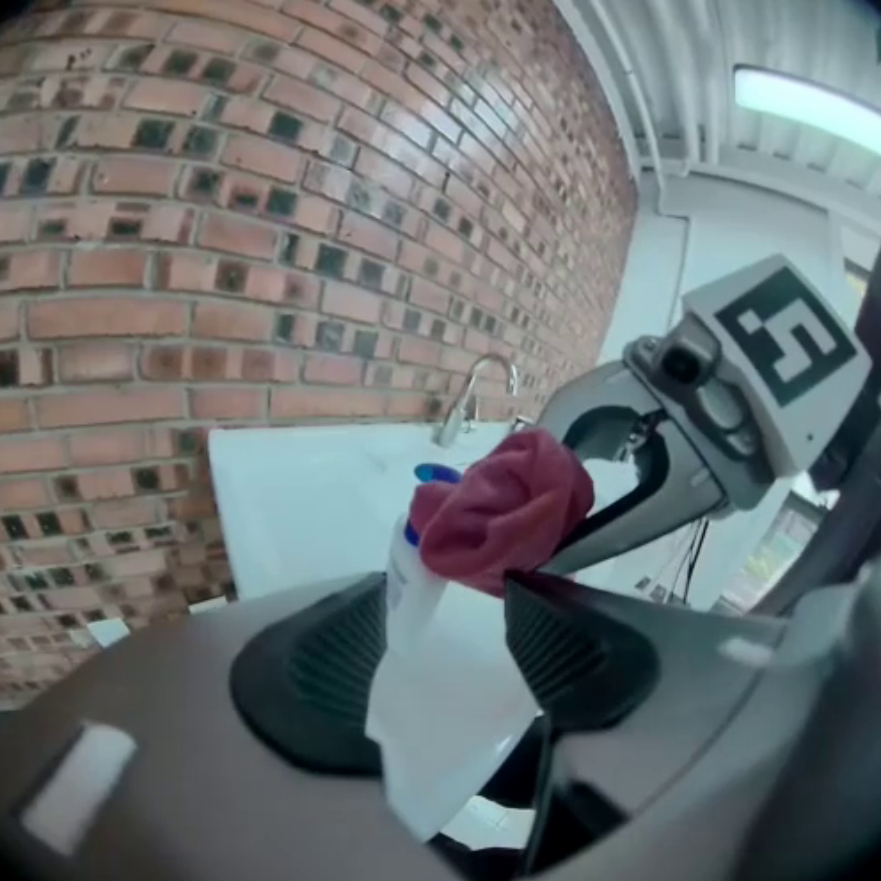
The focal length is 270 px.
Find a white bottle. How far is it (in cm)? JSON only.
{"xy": [412, 592], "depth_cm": 17.7}
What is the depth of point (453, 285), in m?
0.55
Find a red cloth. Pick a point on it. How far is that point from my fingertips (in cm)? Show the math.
Where the fingertips would meet: at (457, 573), depth ≈ 11.0 cm
Red cloth: at (515, 503), depth ≈ 9.7 cm
Forward = object depth - fingertip depth = 9.7 - 11.0 = -1.3 cm
Right of the fingertips ≈ 2.1 cm
Down from the fingertips ≈ -3.3 cm
Distance = sqrt(forward^2 + right^2 + down^2) = sqrt((-1.3)^2 + 2.1^2 + (-3.3)^2) = 4.1 cm
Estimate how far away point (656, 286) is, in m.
1.20
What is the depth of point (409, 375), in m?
0.59
